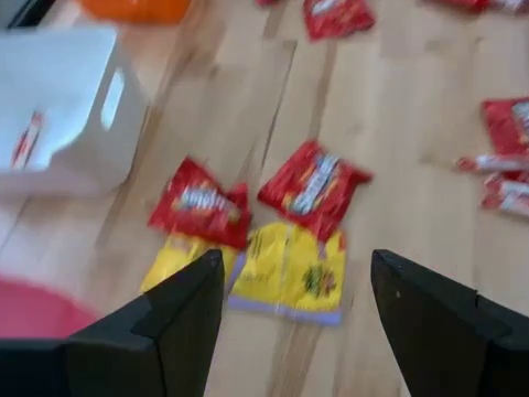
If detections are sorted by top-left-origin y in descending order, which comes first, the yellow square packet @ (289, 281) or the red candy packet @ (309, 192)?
The yellow square packet

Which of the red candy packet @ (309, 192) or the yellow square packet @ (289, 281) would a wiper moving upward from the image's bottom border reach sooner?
The yellow square packet

